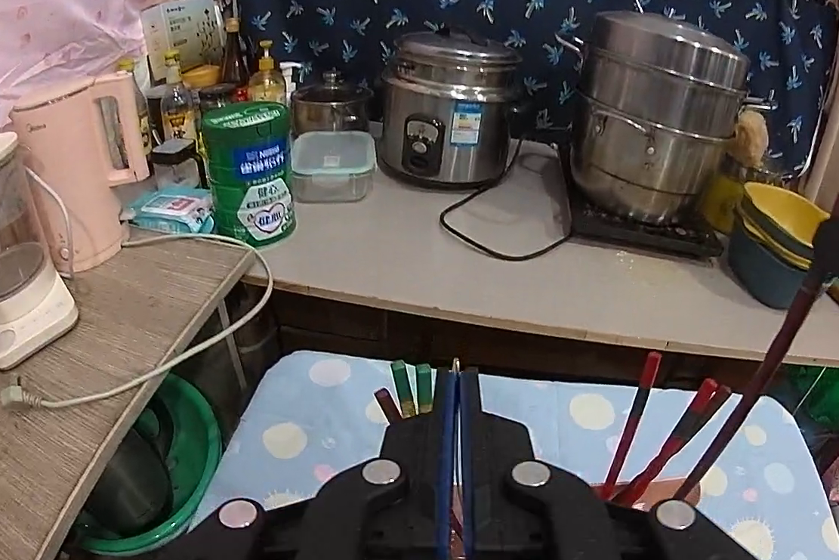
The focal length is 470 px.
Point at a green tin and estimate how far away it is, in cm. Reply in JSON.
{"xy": [250, 177], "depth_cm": 56.6}
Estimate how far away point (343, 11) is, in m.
0.946
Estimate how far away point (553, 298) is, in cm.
61.1
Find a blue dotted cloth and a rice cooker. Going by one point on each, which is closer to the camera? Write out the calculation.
Blue dotted cloth: at (759, 449), depth: about 44.5 cm
Rice cooker: at (448, 117), depth: about 74.6 cm
Depths: 44.5 < 74.6
Closer to the camera: blue dotted cloth
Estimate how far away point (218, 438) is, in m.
0.586
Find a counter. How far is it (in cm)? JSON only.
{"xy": [608, 289], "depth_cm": 64.5}
